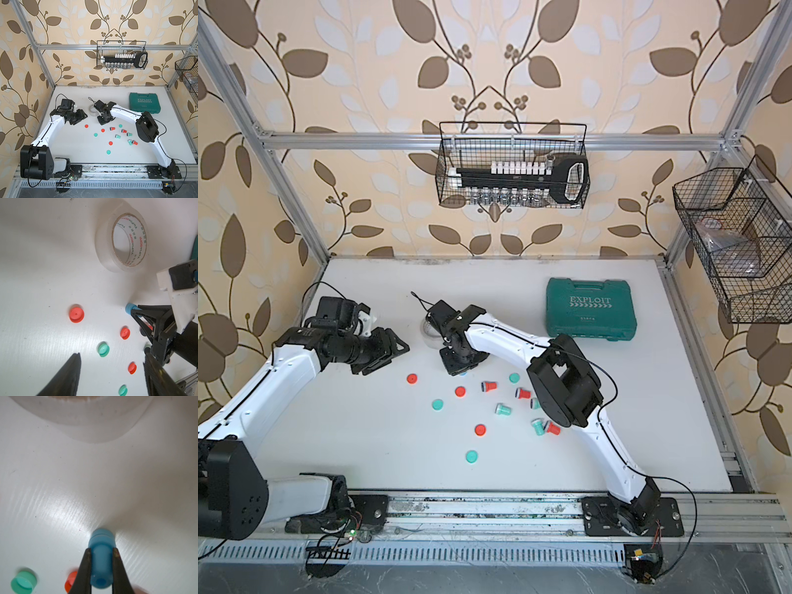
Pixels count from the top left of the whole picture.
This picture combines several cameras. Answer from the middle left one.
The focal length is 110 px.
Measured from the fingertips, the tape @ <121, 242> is 0.211 m away.
